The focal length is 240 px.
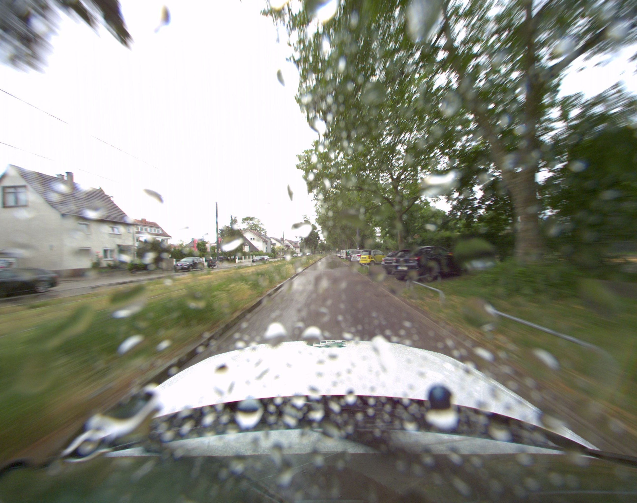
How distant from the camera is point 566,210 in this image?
9.15 meters

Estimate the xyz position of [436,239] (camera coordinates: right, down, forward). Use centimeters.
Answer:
(939, -91, 1979)

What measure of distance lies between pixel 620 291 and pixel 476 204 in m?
10.1

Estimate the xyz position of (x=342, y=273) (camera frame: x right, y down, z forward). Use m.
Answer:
(1.30, 1.57, 15.79)

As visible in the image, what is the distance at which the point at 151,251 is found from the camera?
26952 millimetres

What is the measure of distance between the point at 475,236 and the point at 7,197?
4103 centimetres

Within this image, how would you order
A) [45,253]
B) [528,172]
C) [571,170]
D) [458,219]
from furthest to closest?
1. [45,253]
2. [458,219]
3. [571,170]
4. [528,172]

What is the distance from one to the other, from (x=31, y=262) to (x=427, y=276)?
113 feet

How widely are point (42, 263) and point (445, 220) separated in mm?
35318

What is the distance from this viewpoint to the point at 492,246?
1327 cm

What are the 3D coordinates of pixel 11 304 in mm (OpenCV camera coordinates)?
(-10652, 1852, 8144)

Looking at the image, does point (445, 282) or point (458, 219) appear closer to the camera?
point (445, 282)

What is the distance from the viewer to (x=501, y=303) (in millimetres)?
5624

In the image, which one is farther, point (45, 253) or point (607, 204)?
point (45, 253)

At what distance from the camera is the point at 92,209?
2679 centimetres

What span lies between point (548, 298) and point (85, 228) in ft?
119

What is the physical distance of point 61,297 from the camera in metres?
9.69

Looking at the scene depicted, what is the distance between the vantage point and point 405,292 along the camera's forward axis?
25.5ft

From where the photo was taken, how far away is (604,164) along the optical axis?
26.0 ft

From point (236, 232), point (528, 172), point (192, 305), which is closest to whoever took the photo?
point (192, 305)

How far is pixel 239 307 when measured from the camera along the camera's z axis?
6.00 metres

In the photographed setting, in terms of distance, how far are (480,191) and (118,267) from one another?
35.7 metres

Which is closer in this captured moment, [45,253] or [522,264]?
[522,264]
